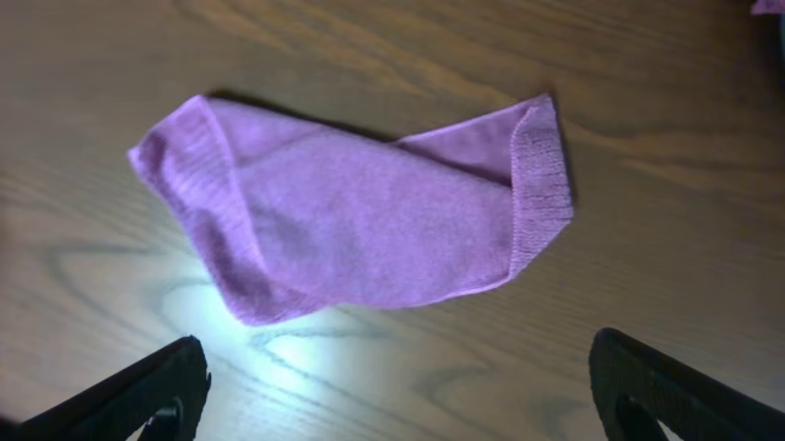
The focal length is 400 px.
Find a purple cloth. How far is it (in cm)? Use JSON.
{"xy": [331, 218], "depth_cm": 30.3}
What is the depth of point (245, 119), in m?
0.298
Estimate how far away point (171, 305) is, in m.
0.327
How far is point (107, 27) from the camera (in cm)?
29.8
